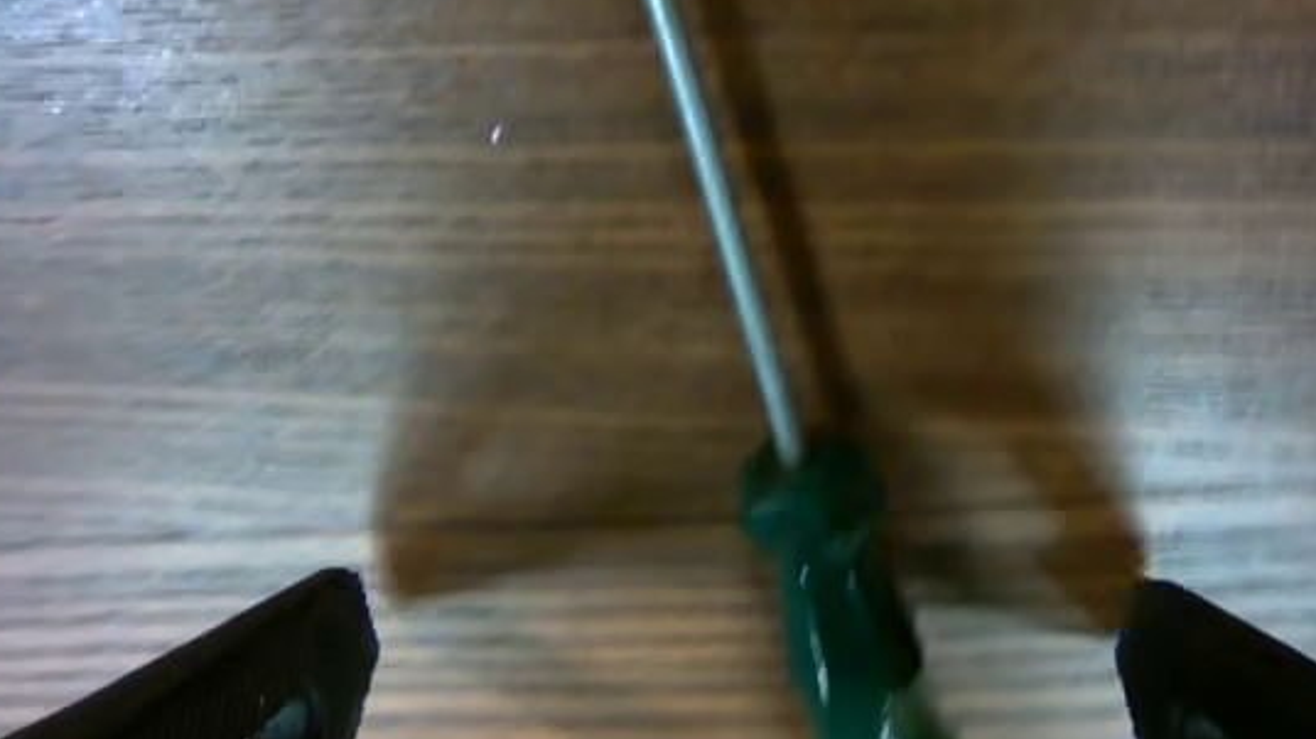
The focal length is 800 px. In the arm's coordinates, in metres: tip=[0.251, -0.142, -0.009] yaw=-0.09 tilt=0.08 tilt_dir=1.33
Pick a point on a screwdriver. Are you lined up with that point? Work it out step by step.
Screwdriver: at (823, 558)
Going straight down, the gripper lands at: (742, 593)
Error right in the picture ≈ 0.009 m
Error up in the picture ≈ 0.013 m
Picture right, in the arm's axes = (cos(yaw), sin(yaw)) = (cos(-0.09), sin(-0.09)) = (0.996, -0.090)
Picture up, in the arm's axes = (-sin(yaw), cos(yaw)) = (0.090, 0.996)
Move = error right × picture right + error up × picture up = 0.009 × (0.996, -0.090) + 0.013 × (0.090, 0.996) = (0.010, 0.012) m
Goal = tip + move = (0.251, -0.142) + (0.010, 0.012) = (0.261, -0.130) m
Length of the move = √(0.010² + 0.012²) = 0.016 m
Lined up (within 0.02 m)? 0.016 < 0.02, so yes
